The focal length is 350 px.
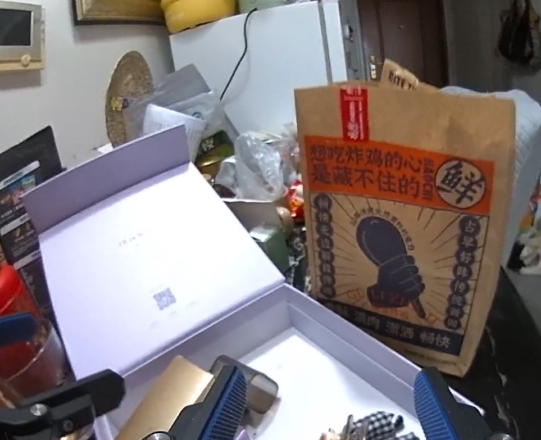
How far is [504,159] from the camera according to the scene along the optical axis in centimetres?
17.1

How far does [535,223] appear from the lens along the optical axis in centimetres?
153.0

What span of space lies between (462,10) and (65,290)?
11.803 feet

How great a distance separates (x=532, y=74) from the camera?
1487 mm

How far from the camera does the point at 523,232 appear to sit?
4.987ft

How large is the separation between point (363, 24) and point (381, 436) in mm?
3924

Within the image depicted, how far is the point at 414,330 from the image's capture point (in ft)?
0.845

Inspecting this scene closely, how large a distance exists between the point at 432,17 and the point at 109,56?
3517 mm

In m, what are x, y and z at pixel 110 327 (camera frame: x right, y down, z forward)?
(-0.153, 0.092, 0.289)

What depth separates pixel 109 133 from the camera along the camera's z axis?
60.0 centimetres

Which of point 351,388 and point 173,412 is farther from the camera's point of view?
point 351,388

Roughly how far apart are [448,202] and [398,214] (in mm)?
40

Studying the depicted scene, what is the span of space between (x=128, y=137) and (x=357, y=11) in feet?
11.487

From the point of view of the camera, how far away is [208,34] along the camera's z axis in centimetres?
92.5

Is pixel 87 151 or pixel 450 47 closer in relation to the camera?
pixel 87 151

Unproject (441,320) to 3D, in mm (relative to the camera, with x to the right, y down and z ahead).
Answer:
(132, 76, 237)

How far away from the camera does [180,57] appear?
38.21 inches

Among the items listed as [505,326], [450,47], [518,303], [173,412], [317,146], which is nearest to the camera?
[173,412]

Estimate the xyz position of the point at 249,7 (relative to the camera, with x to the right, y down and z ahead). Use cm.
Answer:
(-9.2, -64.8, 90.8)

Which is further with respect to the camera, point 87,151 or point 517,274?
point 517,274

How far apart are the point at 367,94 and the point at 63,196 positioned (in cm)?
35.1

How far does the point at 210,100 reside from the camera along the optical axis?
58.5 cm

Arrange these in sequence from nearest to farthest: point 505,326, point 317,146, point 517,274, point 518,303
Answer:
1. point 317,146
2. point 505,326
3. point 518,303
4. point 517,274
